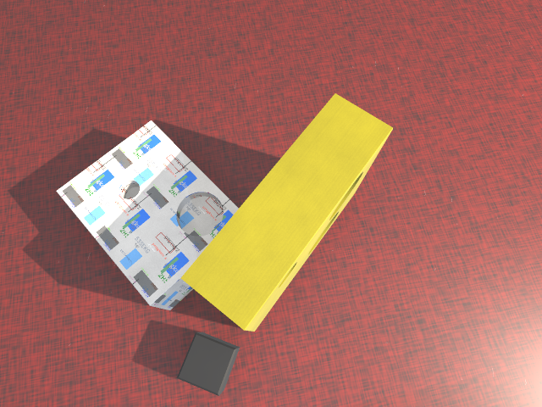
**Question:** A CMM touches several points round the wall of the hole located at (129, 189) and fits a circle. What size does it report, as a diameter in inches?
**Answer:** 0.7

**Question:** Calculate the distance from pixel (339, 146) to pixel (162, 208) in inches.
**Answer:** 6.4

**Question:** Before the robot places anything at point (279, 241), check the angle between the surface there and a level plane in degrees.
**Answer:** 0

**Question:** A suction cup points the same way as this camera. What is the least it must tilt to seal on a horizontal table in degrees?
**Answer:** 20

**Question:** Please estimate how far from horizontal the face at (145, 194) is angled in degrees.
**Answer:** 0

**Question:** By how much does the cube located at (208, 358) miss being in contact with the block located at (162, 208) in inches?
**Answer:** 1.5

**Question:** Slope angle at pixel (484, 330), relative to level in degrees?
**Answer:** 0

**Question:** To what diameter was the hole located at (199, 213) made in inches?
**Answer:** 1.6

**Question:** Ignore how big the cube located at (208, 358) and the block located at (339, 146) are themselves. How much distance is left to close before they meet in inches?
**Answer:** 0.7

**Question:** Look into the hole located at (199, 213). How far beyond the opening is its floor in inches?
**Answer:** 0.4

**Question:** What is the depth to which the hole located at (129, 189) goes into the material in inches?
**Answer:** 0.6

